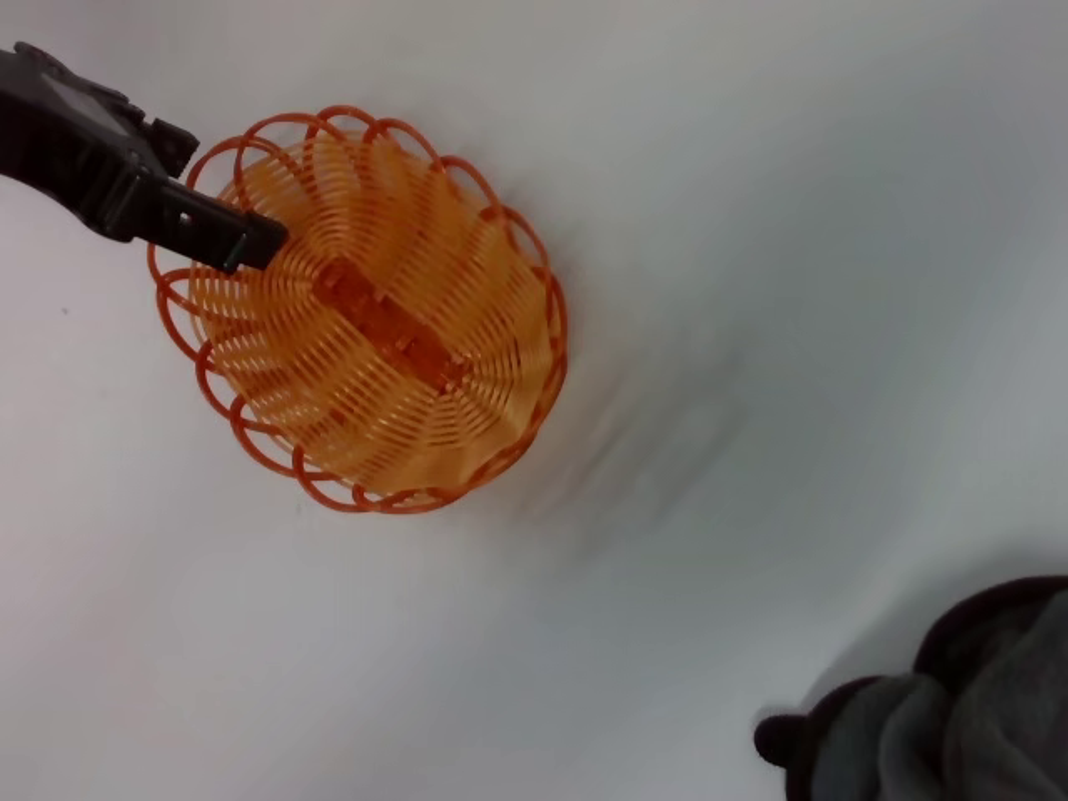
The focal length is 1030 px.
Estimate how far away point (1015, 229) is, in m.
0.334
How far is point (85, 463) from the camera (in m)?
0.394
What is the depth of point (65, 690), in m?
0.387
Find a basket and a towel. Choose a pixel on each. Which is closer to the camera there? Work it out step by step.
Basket: at (376, 317), depth: about 34.1 cm
Towel: at (960, 716), depth: about 27.1 cm
Depths: 27.1 < 34.1
Answer: towel
